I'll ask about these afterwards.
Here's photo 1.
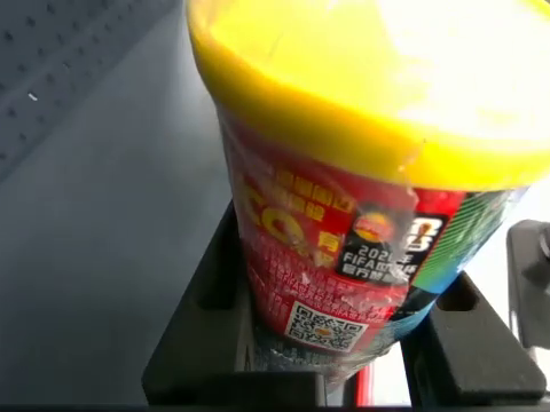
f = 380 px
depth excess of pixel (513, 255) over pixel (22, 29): 0.153 m
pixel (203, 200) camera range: 0.304 m
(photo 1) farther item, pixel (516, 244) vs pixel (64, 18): pixel (516, 244)
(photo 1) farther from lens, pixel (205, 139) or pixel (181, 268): pixel (205, 139)
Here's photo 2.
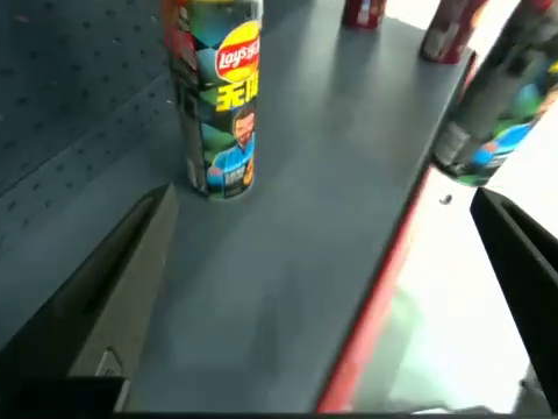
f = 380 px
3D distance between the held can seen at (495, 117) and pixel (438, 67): 0.281 m
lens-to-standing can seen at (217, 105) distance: 0.283 m
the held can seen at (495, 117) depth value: 0.303 m
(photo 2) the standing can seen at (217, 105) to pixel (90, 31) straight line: 0.126 m
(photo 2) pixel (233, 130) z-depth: 0.310 m
